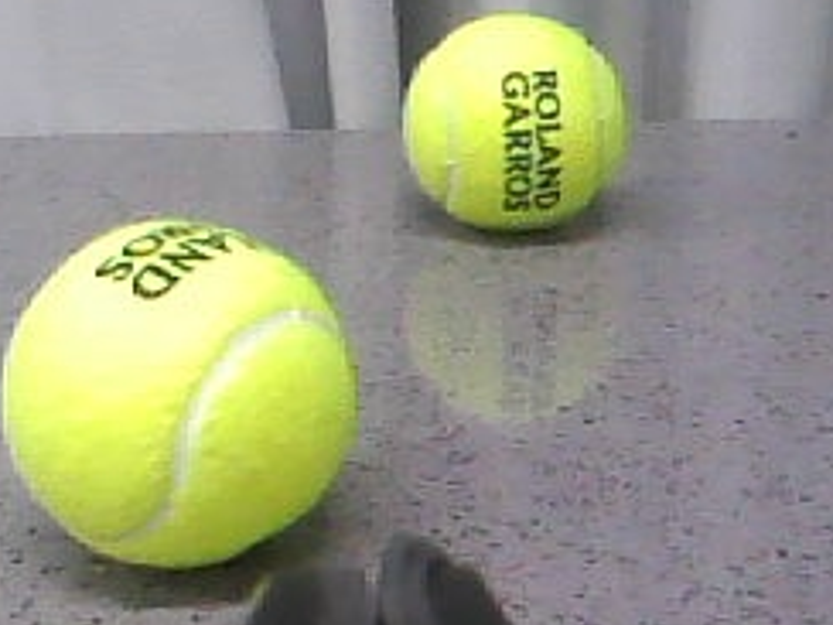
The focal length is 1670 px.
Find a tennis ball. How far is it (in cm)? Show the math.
Pixel: (179, 380)
Opposite edges: (56, 515), (302, 269)
Span in pixels = sqrt((302 - 56)^2 + (515 - 269)^2) = 348 px
True span: about 6.6 cm
Depth = focal length * true span / span in pixels = 1670 * 6.6 / 348 = 31.7 cm
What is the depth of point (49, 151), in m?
0.64
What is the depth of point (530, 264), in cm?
50.4
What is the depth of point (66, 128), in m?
0.66
